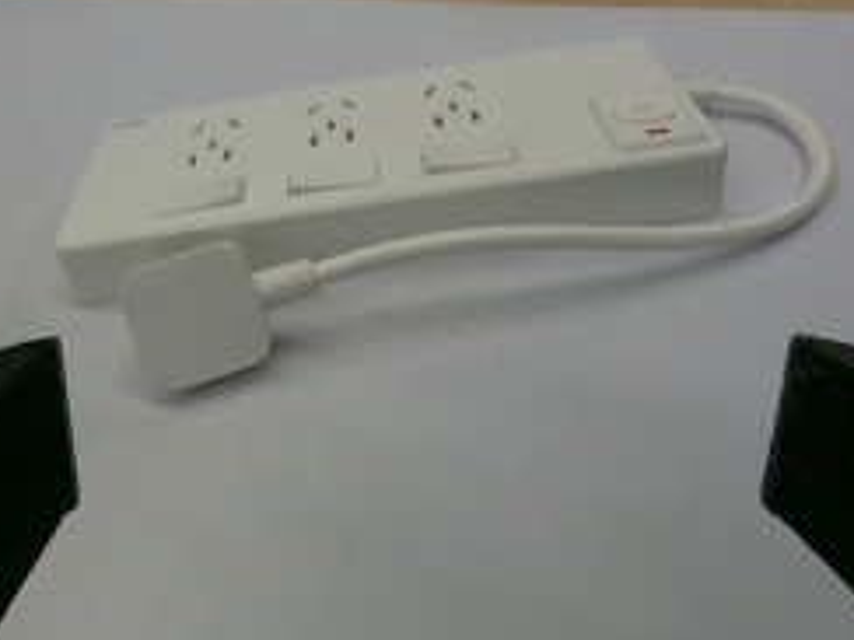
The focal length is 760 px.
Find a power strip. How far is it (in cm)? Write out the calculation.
Position in the image: (544, 138)
Endpoints: (66, 210), (708, 123)
Span in the image = √((708 - 66)² + (210 - 123)²) = 648 px
Actual span ≈ 21.1 cm
Depth = focal length × actual span / span in the image = 760 × 21.1 / 648 = 24.7 cm
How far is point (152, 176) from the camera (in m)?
0.27
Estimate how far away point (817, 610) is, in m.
0.15
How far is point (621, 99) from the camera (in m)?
0.25
